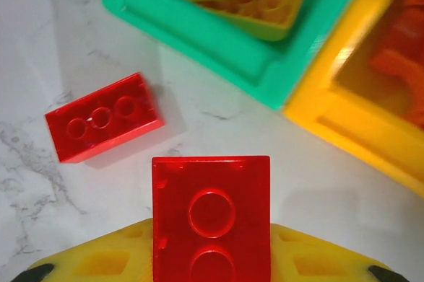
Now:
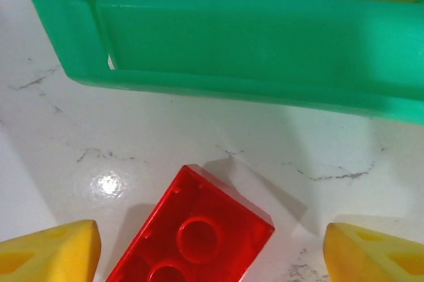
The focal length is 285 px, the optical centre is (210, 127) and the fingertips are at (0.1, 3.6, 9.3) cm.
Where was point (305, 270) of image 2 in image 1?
[176, 153]
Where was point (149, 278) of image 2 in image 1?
[94, 111]
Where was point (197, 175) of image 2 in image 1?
[141, 78]
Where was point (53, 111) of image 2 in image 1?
[86, 22]
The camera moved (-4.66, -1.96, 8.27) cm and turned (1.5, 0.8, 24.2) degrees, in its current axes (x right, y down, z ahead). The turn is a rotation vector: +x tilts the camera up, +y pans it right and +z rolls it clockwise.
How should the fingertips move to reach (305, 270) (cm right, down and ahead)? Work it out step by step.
Same point in image 1: (176, 153)
Lens distortion: small
With the camera's turn undone = (176, 153) rotated by (-1.5, -0.8, -24.2) degrees = (187, 173)
Shift in x = 187 − 305 = -118 px
Pixels from centre = 187 − 210 = -23 px
Depth = (focal length × move right − pixels from centre × move ahead) / shift = (285 × (-4.66) − (-23) × 8.27) / (-118) = (-1328.1 − (-190.21)) / (-118) = -1137.89 / (-118) = 9.6 cm
Right of the camera = (x − centre x) × depth / focal length = (305 − 210) × 9.6 / 285 = 3.2 cm
Down from the camera = (y − centre y) × depth / focal length = (270 − 127) × 9.6 / 285 = 4.8 cm
From the fingertips = (right, down, depth) − fingertips = (3.2, 4.8, 9.6) − (0.1, 3.6, 9.3) = (3.1, 1.2, 0.3) cm
If I closed now, would that point be between the fingertips? maybe
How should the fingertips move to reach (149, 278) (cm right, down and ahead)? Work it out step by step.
Same point in image 1: (94, 111)
Lens distortion: small
With the camera's turn undone = (94, 111) rotated by (-1.5, -0.8, -24.2) degrees = (95, 168)
Shift in y = 168 − 278 = -110 px
Pixels from centre = 168 − 127 = 41 px
Depth = (focal length × move down − pixels from centre × move ahead) / shift = (285 × (-1.96) − 41 × 8.27) / (-110) = (-558.6 − 339.07) / (-110) = -897.67 / (-110) = 8.2 cm
Right of the camera = (x − centre x) × depth / focal length = (149 − 210) × 8.2 / 285 = -1.8 cm
Down from the camera = (y − centre y) × depth / focal length = (278 − 127) × 8.2 / 285 = 4.3 cm
From the fingertips = (right, down, depth) − fingertips = (-1.8, 4.3, 8.2) − (0.1, 3.6, 9.3) = (-1.9, 0.7, -1.1) cm
If I closed now, would that point be between the fingertips? yes
